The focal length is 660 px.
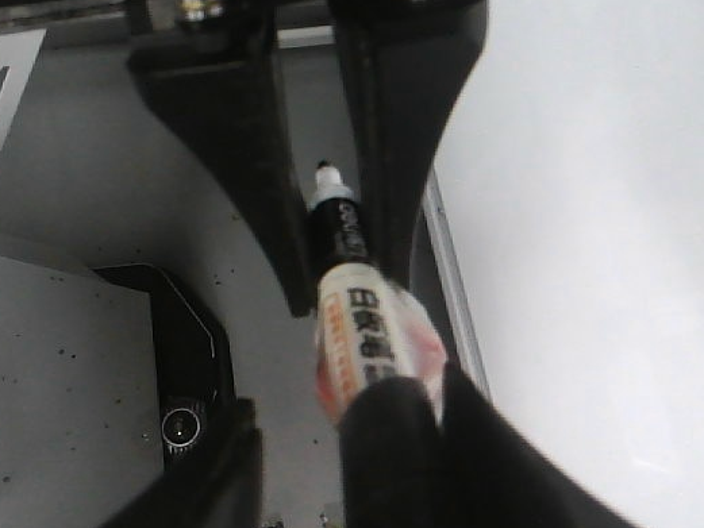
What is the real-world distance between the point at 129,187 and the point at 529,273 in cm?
75.7

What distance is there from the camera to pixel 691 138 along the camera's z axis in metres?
0.33

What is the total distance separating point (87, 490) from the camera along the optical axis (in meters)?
0.61

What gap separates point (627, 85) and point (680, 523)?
0.729 ft

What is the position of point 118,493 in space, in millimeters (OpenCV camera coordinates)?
(-236, 232, 672)

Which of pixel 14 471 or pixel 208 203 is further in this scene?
pixel 208 203

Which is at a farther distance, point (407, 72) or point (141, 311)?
point (141, 311)

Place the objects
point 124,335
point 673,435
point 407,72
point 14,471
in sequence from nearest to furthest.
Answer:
point 407,72 < point 673,435 < point 14,471 < point 124,335

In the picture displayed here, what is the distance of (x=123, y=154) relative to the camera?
3.308ft

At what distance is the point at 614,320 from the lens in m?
0.35

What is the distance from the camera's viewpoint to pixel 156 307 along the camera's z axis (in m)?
0.89

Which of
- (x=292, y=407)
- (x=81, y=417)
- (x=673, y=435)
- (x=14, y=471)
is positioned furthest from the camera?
(x=292, y=407)

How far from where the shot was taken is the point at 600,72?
0.37 m

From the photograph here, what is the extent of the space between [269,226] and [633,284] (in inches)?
10.25

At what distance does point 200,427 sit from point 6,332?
372 millimetres

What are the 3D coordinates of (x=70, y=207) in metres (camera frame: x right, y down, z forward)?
(-0.415, -0.084, 0.981)

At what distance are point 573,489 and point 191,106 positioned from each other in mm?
90

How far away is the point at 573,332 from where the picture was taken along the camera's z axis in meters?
0.37

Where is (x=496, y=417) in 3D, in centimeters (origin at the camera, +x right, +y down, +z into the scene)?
(2.2, 2.3, 10.0)

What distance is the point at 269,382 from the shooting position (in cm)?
96.2

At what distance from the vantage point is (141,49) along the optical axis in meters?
0.12

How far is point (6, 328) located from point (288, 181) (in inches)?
18.80
